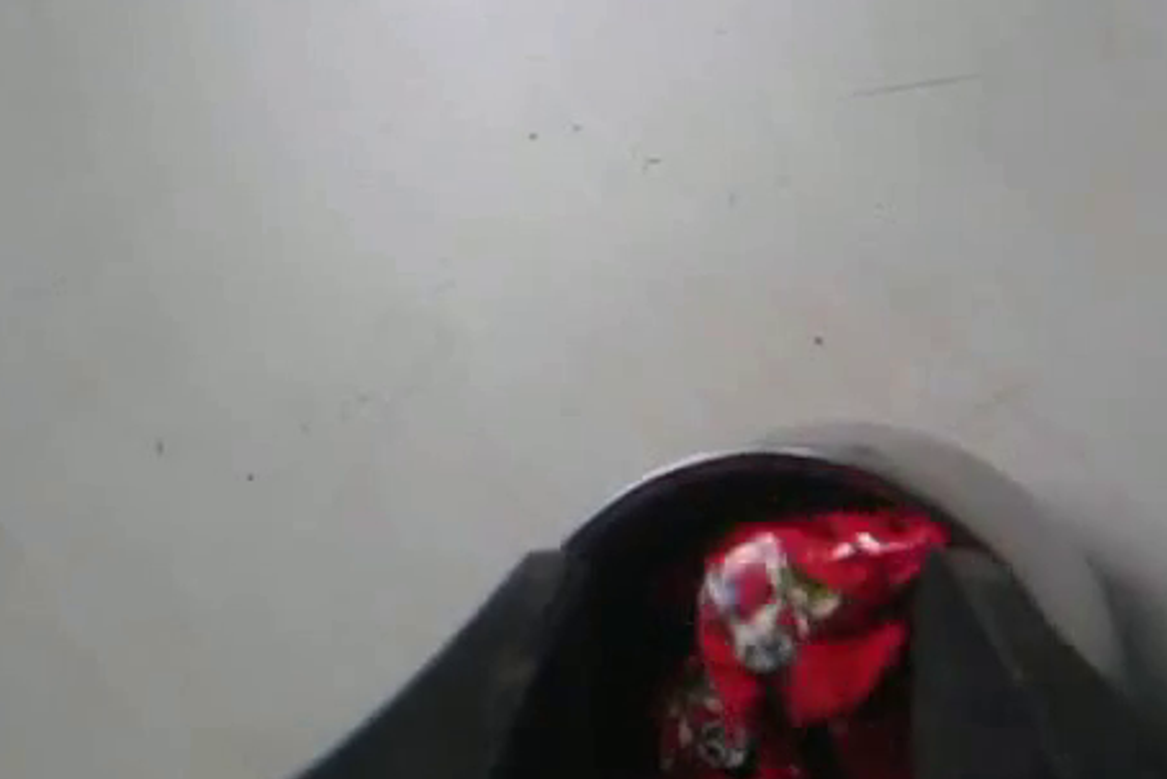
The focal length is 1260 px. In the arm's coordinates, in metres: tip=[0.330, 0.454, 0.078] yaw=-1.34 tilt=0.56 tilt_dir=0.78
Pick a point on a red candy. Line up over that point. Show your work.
Red candy: at (805, 602)
Where the gripper would land: (809, 615)
Offset right in the picture ≈ -0.001 m
Offset up in the picture ≈ 0.001 m
Picture right, in the arm's axes = (cos(yaw), sin(yaw)) = (cos(-1.34), sin(-1.34)) = (0.229, -0.973)
Picture up, in the arm's axes = (-sin(yaw), cos(yaw)) = (0.973, 0.229)
Move = offset right × picture right + offset up × picture up = -0.001 × (0.229, -0.973) + 0.001 × (0.973, 0.229) = (0.001, 0.001) m
New position = tip + move = (0.330, 0.454) + (0.001, 0.001) = (0.331, 0.455) m
Length of the move = √(0.001² + 0.001²) = 0.001 m
Already lined up (within 0.02 m)? 0.001 < 0.02, so yes
